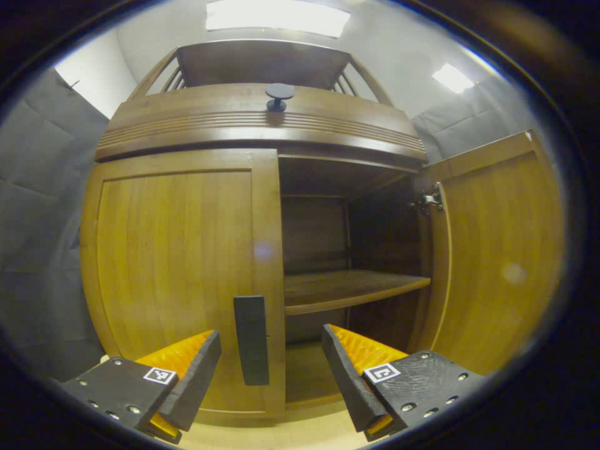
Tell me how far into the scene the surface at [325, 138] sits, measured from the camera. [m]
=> 0.182m
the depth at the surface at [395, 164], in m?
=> 0.211m
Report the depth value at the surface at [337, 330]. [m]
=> 0.127m
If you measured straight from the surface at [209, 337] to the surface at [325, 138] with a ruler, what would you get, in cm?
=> 22.1cm
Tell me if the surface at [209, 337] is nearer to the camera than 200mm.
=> yes
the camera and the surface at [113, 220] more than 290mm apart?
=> no
